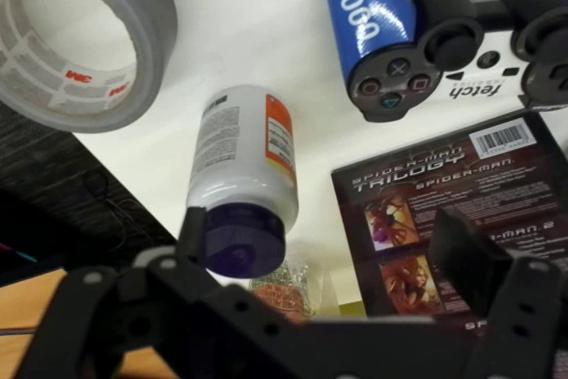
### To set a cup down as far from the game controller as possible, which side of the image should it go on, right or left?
Left.

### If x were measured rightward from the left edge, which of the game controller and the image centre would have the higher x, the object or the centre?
The object.

